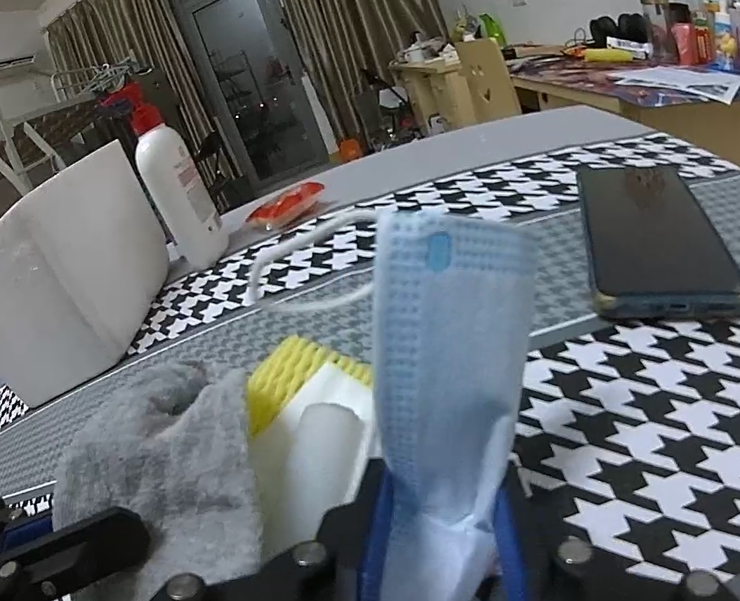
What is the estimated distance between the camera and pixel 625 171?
254mm

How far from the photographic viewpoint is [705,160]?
268 millimetres

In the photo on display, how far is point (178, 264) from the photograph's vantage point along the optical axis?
45.6 centimetres

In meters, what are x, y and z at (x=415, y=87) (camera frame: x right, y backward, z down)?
(0.234, -2.436, -1.330)

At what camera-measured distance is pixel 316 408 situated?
154 mm

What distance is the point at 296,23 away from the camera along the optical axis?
3.085m

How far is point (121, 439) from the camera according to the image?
124 millimetres

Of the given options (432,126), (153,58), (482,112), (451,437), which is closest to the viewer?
(451,437)

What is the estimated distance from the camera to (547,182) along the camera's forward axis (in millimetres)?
301

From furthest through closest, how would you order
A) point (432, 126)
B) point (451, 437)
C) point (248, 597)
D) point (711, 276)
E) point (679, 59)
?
point (432, 126) > point (679, 59) > point (711, 276) > point (451, 437) > point (248, 597)

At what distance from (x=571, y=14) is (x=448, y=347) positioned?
74.32 inches

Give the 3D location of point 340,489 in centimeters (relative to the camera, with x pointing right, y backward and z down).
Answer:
(-1.1, -13.3, 6.1)

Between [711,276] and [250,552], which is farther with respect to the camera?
[711,276]

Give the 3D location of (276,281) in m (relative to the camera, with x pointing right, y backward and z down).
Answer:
(-0.069, -0.313, -0.015)

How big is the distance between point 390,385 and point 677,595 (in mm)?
73

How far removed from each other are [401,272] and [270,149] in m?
4.120

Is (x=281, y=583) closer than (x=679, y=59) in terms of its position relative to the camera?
Yes

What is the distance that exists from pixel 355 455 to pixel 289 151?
13.310ft

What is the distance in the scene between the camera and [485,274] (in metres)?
0.085

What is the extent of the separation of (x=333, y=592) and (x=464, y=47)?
1269mm

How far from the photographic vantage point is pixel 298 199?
393mm

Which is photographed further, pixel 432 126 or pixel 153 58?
pixel 153 58
